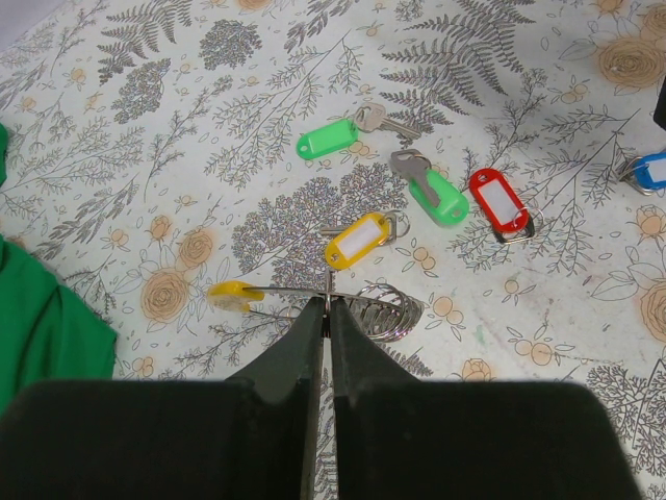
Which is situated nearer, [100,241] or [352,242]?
[352,242]

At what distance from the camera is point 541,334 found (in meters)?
0.233

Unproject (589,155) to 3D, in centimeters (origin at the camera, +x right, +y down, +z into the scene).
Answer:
(16.4, -6.4, 25.8)

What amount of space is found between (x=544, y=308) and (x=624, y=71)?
175mm

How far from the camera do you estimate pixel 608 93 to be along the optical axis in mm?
269

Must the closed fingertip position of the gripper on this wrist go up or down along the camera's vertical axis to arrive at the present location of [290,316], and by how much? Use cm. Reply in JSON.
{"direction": "down", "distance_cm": 2.2}

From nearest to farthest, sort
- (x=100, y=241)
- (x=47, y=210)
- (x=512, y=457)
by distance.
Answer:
(x=512, y=457) → (x=100, y=241) → (x=47, y=210)

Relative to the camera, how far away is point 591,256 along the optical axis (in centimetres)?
24.0

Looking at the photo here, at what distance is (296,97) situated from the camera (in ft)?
1.064

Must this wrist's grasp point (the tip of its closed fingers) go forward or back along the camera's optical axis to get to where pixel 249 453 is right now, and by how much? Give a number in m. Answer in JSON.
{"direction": "back", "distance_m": 0.111}

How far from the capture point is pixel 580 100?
271 millimetres

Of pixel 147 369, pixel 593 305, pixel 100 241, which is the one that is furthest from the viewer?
pixel 100 241

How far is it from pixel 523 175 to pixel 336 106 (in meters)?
0.146

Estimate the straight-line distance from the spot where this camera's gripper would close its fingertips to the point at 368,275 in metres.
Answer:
0.120

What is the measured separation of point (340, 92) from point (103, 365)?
0.265m

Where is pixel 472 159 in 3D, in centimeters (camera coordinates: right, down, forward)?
(9.4, -6.5, 27.5)

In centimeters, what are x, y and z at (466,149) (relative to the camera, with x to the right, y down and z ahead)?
(9.0, -7.3, 27.8)

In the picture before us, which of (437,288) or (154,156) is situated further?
(154,156)

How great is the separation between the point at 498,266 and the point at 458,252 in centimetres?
2.6

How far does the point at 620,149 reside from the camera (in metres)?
0.255

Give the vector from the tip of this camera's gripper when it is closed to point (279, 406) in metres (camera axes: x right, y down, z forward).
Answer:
(-0.002, -0.002, -0.106)

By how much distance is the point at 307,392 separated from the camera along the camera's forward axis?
70 millimetres

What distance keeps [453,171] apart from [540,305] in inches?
4.06

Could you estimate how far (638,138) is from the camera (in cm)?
25.5

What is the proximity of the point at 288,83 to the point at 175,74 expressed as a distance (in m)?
0.113

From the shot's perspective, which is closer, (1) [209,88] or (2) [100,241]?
(2) [100,241]

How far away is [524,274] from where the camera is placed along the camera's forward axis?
0.804ft
